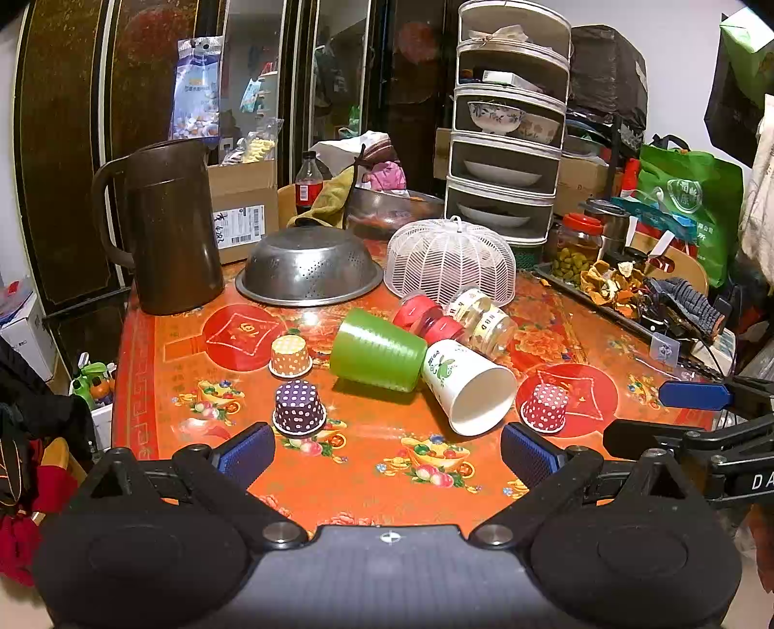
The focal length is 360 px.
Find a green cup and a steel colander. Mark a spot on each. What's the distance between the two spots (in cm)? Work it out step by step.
Green cup: pixel (375, 350), depth ≈ 34.2 cm
Steel colander: pixel (310, 266), depth ≈ 53.1 cm
Offset in the image plane ≈ 16.1 cm
Depth offset = 53.1 − 34.2 = 18.9 cm
Distance = √(offset in the image plane² + depth offset²) = √(16.1² + 18.9²) = 24.8 cm
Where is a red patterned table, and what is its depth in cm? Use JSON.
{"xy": [368, 479], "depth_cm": 28.3}
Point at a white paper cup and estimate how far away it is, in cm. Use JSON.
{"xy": [467, 387], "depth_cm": 29.4}
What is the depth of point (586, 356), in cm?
45.4
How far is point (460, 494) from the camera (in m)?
0.27
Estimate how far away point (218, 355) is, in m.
0.41
